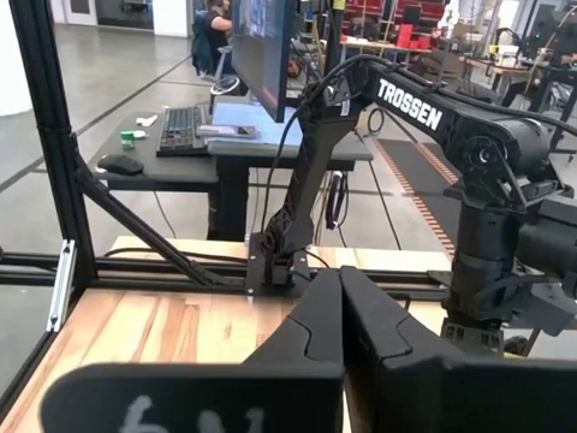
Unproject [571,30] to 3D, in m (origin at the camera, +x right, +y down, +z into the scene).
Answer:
(2.897, -1.901, 3.901)

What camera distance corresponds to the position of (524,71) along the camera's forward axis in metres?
4.080

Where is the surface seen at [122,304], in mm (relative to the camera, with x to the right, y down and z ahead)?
(-301, 160, 706)

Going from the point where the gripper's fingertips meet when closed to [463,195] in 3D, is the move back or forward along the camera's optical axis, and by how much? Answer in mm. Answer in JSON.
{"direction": "forward", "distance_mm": 272}

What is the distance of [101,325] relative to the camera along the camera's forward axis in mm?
659

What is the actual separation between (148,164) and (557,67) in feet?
14.936

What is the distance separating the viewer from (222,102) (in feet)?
4.685

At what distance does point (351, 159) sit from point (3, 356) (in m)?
1.666

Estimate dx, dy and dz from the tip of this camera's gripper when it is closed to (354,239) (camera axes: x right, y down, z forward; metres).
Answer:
(0.417, 0.134, 2.434)

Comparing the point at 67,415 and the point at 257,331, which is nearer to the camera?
the point at 67,415

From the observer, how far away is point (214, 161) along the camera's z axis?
3.833ft

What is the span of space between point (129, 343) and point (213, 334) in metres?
0.134

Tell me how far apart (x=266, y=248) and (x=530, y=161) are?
481 millimetres

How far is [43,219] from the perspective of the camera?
244.0 cm

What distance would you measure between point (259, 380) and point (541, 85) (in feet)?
16.590

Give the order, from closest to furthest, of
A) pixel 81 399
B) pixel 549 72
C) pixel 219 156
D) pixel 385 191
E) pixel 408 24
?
1. pixel 81 399
2. pixel 219 156
3. pixel 385 191
4. pixel 549 72
5. pixel 408 24

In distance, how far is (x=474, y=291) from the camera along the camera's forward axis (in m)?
0.386

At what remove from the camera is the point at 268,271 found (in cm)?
75.2

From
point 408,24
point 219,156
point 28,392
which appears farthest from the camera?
point 408,24

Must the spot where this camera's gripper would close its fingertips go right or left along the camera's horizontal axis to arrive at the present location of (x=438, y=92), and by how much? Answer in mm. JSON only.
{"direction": "right", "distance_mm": 146}

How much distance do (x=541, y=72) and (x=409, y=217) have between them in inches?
104.39

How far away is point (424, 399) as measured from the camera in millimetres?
48

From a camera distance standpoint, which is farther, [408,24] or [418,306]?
[408,24]

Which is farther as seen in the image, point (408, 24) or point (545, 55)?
point (408, 24)

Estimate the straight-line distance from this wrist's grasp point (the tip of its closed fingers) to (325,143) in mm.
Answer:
475

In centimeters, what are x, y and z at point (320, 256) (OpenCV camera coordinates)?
(7.5, 9.4, 90.4)

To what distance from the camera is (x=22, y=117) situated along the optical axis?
3944 millimetres
